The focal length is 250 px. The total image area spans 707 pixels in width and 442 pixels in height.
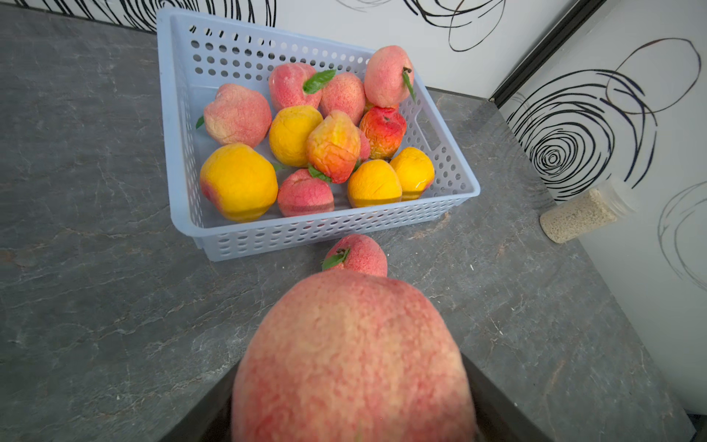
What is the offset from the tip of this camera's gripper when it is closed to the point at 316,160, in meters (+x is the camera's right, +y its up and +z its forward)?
(-0.035, 0.110, 0.159)

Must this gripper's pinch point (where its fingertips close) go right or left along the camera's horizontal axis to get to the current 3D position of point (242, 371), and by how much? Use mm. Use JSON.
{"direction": "left", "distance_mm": 32}

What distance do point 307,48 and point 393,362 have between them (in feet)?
1.264

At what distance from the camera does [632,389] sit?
0.394 meters

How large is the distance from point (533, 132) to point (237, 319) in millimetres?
776

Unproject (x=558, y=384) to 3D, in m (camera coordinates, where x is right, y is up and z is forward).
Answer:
(0.287, -0.210, 0.342)

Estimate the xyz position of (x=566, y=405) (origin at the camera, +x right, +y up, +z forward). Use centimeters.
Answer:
(29.1, -23.1, 33.3)

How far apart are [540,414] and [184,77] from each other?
59.0 cm

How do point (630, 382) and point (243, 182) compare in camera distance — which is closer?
point (243, 182)

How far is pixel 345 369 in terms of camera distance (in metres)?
0.060

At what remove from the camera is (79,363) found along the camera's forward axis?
18.6cm

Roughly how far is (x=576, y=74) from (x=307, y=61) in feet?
2.026

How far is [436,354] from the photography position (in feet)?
0.223

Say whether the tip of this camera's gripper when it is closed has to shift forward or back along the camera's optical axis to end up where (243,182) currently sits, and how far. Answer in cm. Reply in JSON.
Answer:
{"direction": "forward", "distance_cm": 13.3}

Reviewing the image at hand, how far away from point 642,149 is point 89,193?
85.8 centimetres

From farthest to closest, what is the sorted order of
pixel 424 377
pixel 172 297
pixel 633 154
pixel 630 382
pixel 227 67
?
pixel 633 154, pixel 630 382, pixel 227 67, pixel 172 297, pixel 424 377

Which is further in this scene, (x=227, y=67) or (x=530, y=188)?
(x=530, y=188)

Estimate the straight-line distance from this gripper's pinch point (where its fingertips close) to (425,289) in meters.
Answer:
0.256

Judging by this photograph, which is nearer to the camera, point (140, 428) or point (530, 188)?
point (140, 428)

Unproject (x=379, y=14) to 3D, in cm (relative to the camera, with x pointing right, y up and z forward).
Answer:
(5.3, 35.9, 45.6)

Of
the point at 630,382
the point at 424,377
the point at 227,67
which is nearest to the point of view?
the point at 424,377

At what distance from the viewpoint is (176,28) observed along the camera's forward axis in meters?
0.270

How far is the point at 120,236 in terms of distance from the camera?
0.230 meters

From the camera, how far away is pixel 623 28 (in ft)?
1.612

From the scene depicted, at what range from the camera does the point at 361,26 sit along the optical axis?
46.2cm

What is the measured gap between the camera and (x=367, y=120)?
348 millimetres

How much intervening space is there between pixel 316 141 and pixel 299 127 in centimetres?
4.5
